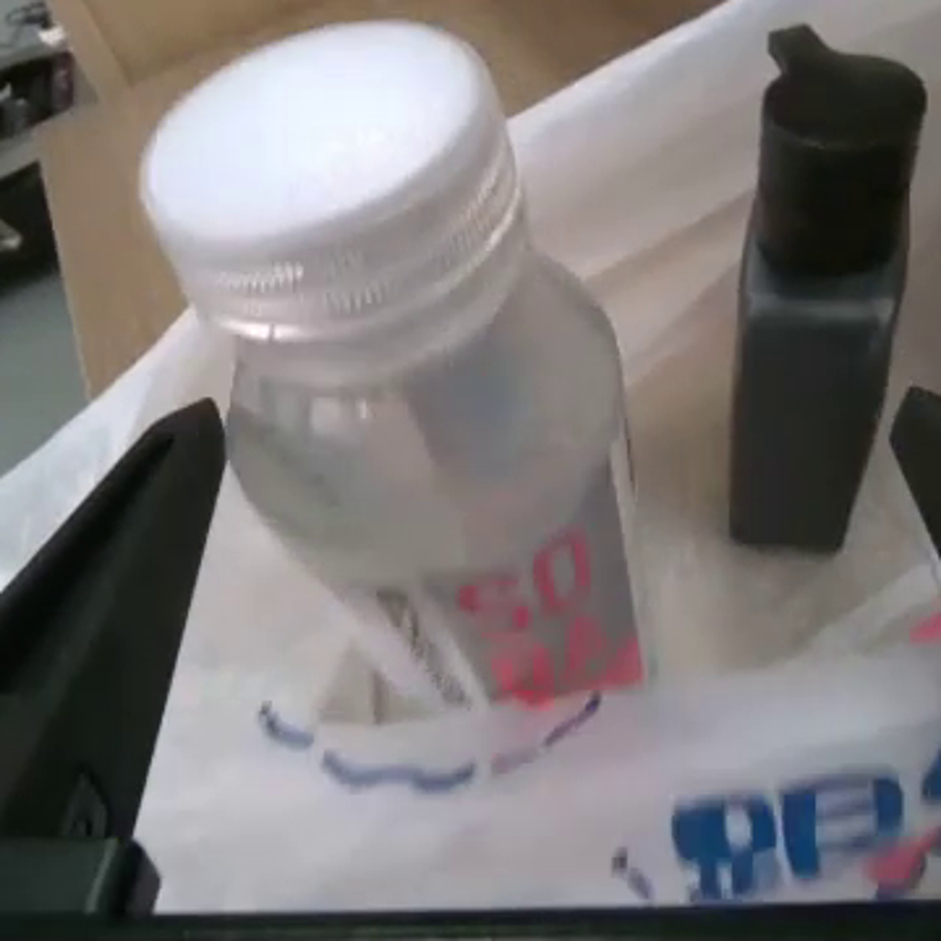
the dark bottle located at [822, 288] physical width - 3 cm
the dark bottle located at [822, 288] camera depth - 19 cm
